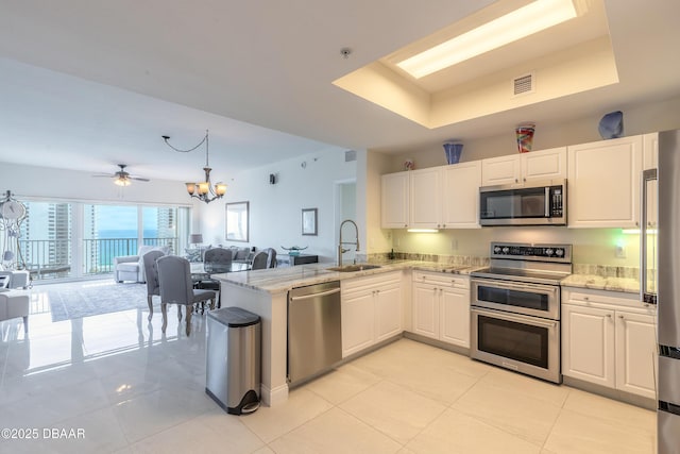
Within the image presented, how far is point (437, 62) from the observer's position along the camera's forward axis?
9.15 ft

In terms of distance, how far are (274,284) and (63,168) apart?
8235 mm

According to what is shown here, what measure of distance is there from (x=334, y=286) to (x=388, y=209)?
5.72ft

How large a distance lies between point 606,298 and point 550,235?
34.9 inches

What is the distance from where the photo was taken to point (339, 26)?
171 cm

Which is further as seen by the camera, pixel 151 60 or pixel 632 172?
pixel 632 172

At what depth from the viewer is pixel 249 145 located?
218 inches

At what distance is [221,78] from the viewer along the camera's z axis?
2.24m

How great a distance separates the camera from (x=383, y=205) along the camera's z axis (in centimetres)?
436

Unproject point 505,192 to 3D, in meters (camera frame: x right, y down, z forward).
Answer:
(1.73, -0.36, 3.24)

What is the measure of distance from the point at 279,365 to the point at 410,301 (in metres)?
1.86

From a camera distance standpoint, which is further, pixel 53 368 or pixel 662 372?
pixel 53 368

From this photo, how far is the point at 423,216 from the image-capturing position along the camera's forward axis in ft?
12.8

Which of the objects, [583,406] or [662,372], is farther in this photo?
[583,406]

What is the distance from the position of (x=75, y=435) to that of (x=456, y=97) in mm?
4195

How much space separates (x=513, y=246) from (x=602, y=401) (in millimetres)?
1530

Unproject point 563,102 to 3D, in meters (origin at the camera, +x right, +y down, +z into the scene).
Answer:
(1.93, -1.07, 2.67)

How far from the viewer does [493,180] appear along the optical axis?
11.0 ft

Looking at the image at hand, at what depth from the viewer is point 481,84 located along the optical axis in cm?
301

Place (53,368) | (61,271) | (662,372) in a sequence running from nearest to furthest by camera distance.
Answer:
(662,372)
(53,368)
(61,271)

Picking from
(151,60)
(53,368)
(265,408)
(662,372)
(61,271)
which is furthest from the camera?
(61,271)

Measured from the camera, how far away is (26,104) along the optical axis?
372 centimetres

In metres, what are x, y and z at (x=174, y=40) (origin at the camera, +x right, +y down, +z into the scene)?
(-0.96, -1.08, 1.80)
